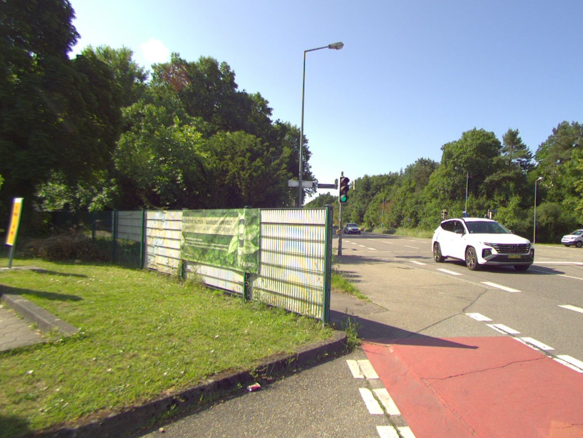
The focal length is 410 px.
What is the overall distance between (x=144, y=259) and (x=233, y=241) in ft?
14.7

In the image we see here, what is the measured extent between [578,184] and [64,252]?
49589mm

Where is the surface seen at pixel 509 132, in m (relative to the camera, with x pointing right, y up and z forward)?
(30.59, 11.71, 54.90)

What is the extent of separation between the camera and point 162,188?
50.1 feet

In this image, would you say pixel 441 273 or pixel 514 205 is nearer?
pixel 441 273

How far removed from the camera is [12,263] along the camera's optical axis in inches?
389

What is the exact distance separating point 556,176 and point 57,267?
64453 mm

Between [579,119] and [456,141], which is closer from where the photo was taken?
[579,119]

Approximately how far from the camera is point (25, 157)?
521 inches

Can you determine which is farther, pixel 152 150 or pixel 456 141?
pixel 456 141

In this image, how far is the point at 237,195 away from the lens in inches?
659

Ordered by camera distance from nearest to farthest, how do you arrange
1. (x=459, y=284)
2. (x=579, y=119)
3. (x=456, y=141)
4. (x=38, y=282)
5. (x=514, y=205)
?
(x=38, y=282) < (x=459, y=284) < (x=514, y=205) < (x=579, y=119) < (x=456, y=141)

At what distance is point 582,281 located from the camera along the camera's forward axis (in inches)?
377

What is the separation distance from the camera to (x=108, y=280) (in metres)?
8.17

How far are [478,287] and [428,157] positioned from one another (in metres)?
70.4

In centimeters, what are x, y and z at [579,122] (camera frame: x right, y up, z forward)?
(3896, 1254, 5213)

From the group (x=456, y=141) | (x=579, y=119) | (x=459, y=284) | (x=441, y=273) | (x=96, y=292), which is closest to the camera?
(x=96, y=292)

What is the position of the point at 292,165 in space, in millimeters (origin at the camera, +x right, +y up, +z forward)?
(218, 9001, 71434)

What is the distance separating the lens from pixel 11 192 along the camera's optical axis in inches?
608

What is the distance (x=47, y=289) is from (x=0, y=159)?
876cm

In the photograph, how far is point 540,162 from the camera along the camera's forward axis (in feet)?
205

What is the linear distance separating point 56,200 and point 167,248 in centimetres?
4236

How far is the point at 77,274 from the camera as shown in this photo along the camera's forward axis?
879cm
